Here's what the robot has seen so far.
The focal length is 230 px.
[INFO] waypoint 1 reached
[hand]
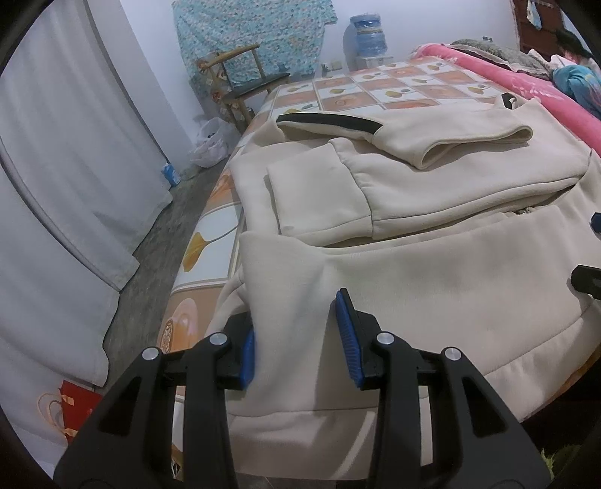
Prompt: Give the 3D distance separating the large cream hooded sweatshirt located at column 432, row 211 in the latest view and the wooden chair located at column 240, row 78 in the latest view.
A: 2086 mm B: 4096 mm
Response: A

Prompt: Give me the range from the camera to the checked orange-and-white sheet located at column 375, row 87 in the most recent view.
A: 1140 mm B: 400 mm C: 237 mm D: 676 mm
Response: B

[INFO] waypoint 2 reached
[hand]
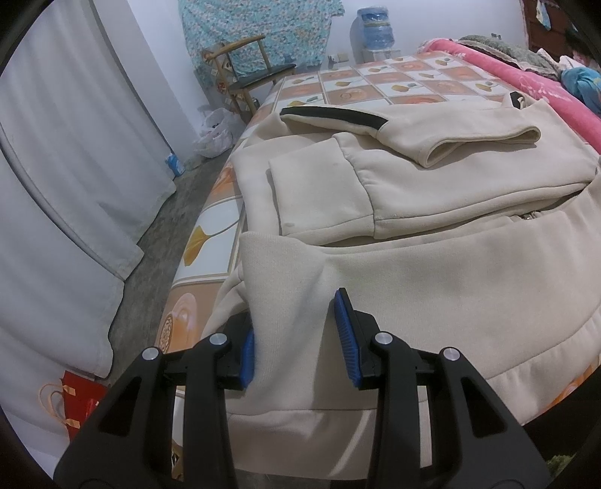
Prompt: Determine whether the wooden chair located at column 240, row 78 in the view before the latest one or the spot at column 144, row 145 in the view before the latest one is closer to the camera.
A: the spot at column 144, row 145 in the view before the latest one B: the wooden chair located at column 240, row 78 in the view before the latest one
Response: A

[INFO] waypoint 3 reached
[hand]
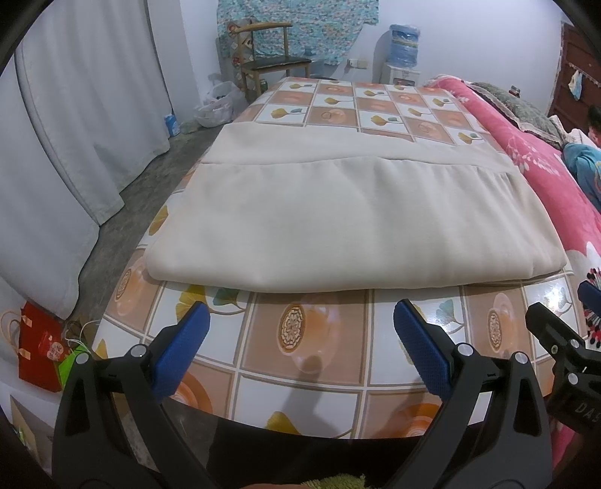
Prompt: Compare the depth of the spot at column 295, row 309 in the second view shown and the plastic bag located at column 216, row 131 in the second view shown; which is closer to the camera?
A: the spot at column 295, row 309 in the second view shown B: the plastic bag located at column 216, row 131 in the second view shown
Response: A

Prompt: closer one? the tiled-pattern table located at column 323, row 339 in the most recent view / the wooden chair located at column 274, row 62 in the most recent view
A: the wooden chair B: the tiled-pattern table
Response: B

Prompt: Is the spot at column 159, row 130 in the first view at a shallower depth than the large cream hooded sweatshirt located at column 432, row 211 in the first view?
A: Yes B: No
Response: B

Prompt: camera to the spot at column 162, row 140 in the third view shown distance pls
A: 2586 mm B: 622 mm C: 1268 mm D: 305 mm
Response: C

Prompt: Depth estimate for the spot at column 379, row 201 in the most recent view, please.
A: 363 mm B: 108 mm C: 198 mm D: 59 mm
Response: C

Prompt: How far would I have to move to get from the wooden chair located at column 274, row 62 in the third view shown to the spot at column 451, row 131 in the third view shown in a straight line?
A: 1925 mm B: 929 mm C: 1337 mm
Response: C

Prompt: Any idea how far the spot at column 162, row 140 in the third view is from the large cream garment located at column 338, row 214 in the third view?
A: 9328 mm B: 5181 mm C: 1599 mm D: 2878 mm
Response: C

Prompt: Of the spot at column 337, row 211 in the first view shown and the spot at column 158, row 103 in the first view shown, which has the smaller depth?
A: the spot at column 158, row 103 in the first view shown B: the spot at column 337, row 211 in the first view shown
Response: B

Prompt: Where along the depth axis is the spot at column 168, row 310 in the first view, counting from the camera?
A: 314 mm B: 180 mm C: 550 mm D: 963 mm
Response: B

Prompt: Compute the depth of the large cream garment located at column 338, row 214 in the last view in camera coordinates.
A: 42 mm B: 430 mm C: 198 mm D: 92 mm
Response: C

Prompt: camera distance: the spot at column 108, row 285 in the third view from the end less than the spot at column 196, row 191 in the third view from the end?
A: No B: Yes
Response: B

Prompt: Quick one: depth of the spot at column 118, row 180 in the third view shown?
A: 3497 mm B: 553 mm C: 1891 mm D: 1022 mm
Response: D

